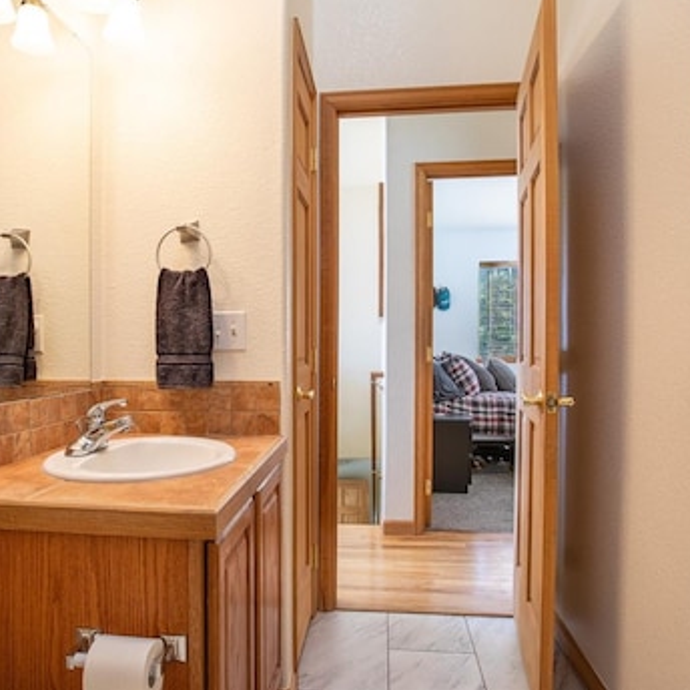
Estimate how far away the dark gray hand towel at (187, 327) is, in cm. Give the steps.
Opposite edges: (184, 270), (183, 387)
True size ≈ 33.9 cm
Size in the image = sqrt((184 - 183)^2 + (387 - 270)^2) = 117 px
Focal length ≈ 630 px
Distance = focal length * true size / size in the image = 630 * 33.9 / 117 = 182.5 cm
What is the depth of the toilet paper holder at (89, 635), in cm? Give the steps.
Opposite edges: (65, 657), (187, 650)
True size ≈ 22.3 cm
Size in the image = sqrt((187 - 65)^2 + (657 - 650)^2) = 122 px
Distance = focal length * true size / size in the image = 630 * 22.3 / 122 = 115.2 cm
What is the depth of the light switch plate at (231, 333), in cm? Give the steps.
Opposite edges: (229, 310), (229, 351)
True size ≈ 12.4 cm
Size in the image = 351 - 310 = 41 px
Distance = focal length * true size / size in the image = 630 * 12.4 / 41 = 190.5 cm
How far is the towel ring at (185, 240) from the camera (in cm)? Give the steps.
Opposite edges: (154, 252), (213, 252)
True size ≈ 17.9 cm
Size in the image = 213 - 154 = 59 px
Distance = focal length * true size / size in the image = 630 * 17.9 / 59 = 191.1 cm
